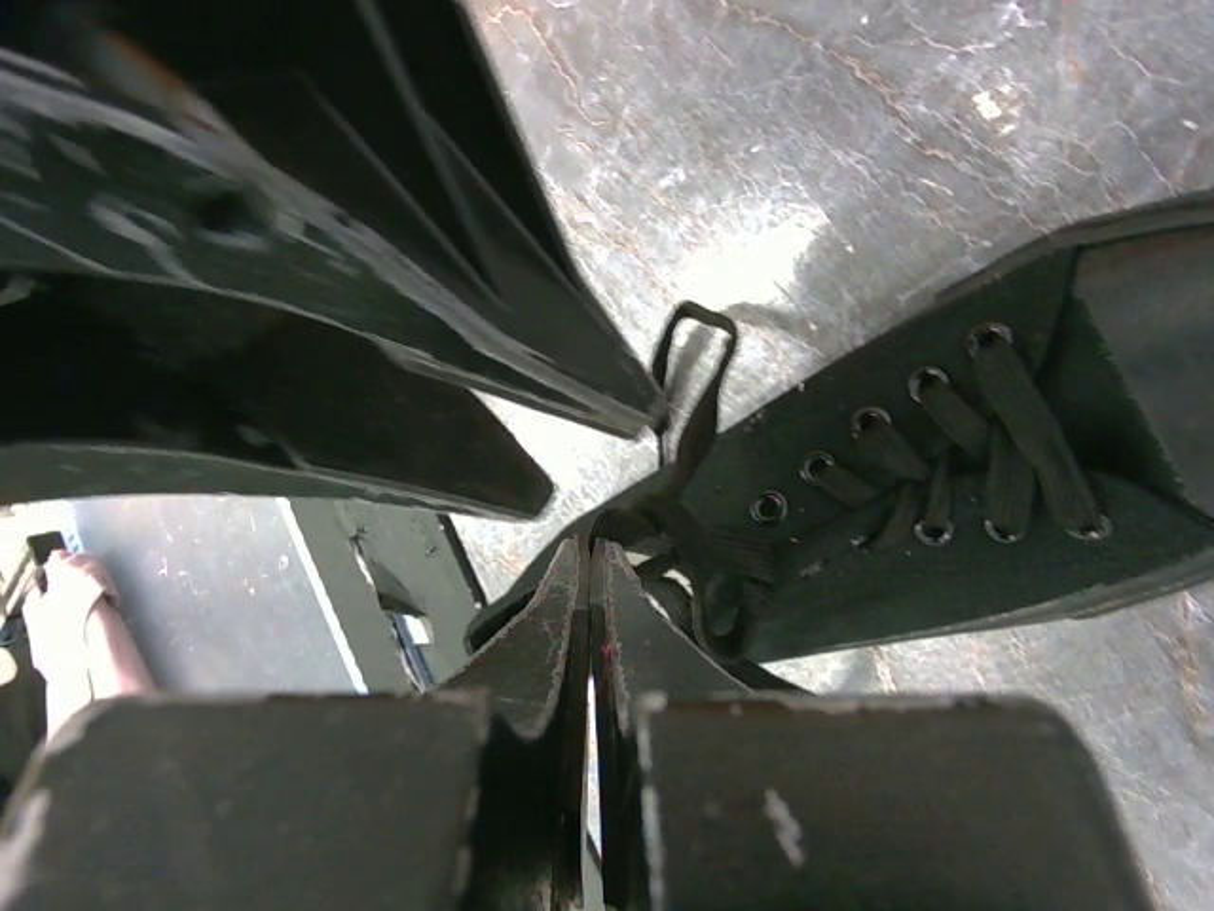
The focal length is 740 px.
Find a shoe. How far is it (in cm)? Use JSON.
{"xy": [1000, 464], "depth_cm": 16.5}
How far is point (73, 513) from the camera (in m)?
0.657
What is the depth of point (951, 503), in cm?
17.8
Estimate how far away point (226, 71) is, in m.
0.087
